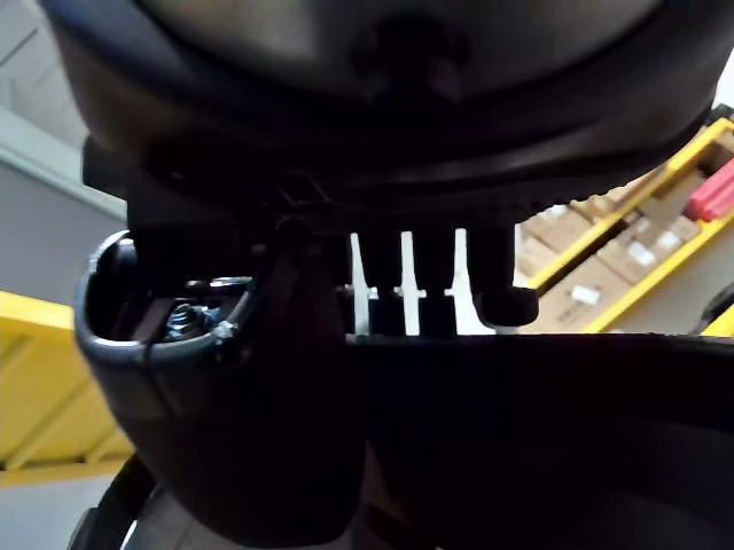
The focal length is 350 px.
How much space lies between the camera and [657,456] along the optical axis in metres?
0.076

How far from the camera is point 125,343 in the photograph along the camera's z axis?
2.08 inches

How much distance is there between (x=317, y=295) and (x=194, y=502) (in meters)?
0.044

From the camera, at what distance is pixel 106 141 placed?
60 mm

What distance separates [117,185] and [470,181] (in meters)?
0.064

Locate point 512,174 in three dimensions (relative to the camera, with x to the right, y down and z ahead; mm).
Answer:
(24, -19, 61)

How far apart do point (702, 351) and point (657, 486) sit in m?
0.033

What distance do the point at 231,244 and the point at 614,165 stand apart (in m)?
0.072

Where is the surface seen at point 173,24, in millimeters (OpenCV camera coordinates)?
(-27, -34, 45)

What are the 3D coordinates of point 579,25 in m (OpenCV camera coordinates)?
(0.029, -0.036, 0.048)

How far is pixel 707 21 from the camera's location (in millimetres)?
48

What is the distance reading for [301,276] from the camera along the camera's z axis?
65 mm

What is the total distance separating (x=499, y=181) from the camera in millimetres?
62

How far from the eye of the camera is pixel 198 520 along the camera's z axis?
6.6 centimetres

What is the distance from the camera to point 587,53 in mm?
50

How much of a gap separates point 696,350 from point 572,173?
0.057 metres

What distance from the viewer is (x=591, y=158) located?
6.2cm
